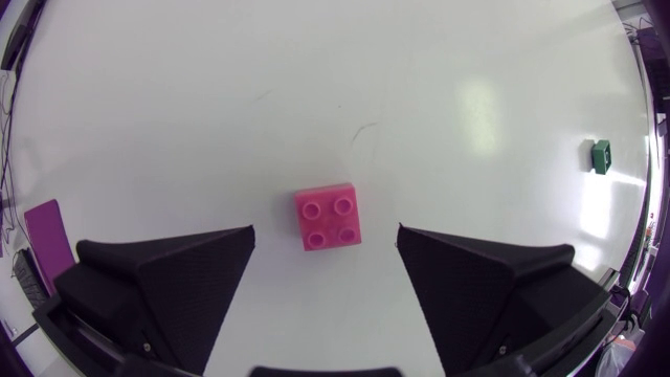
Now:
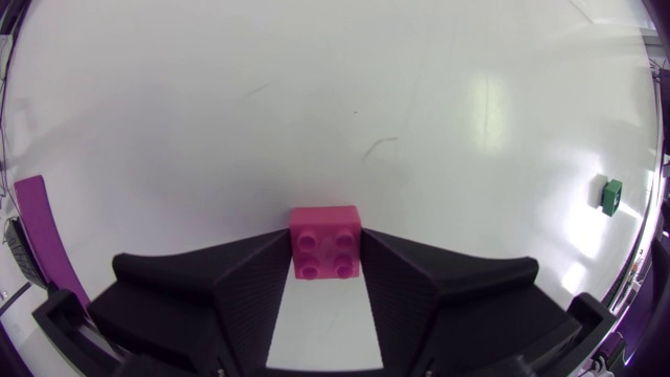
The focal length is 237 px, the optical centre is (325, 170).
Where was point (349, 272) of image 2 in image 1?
[351, 237]
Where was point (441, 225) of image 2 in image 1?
[432, 198]
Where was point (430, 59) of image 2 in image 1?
[396, 55]
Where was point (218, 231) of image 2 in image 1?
[229, 227]
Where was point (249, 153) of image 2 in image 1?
[254, 150]
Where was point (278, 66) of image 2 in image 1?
[272, 77]
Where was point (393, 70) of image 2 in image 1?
[365, 68]
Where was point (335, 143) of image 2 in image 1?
[325, 134]
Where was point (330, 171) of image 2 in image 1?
[324, 158]
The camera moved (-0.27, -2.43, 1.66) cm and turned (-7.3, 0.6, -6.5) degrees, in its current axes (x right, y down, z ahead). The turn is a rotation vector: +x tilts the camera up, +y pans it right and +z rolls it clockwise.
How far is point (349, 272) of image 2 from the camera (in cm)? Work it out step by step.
In image 1: (351, 237)
Lens distortion: too large to triangulate
Depth by eye ≈ 10.1 cm
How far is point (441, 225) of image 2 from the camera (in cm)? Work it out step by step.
In image 1: (432, 198)
Lens distortion: too large to triangulate
Depth by eye ≈ 12.2 cm
